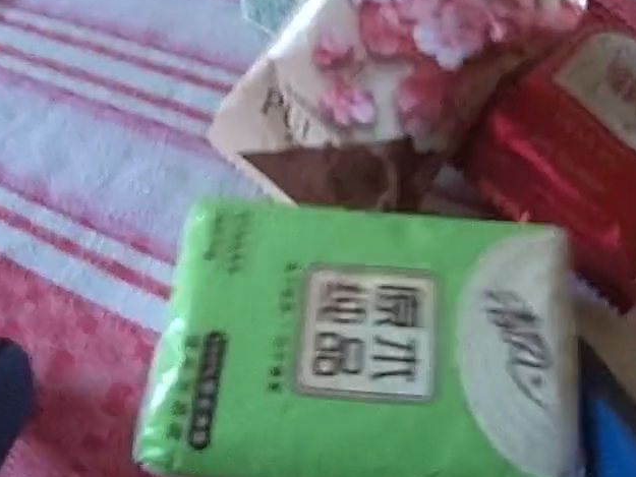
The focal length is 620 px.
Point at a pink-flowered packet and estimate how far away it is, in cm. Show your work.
Position in the image: (421, 11)
Opposite edges: (299, 8), (471, 123)
Apparent span = sqrt((471 - 299)**2 + (123 - 8)**2) = 207 px
Real span ~ 4.1 cm
Distance from the camera = focal length * real span / apparent span = 620 * 4.1 / 207 = 12.3 cm
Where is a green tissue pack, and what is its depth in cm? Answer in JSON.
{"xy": [342, 355], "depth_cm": 9.0}
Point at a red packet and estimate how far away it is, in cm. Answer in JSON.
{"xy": [574, 148], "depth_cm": 11.9}
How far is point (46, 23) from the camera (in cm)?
17.4
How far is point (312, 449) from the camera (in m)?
0.083
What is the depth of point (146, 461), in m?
0.084
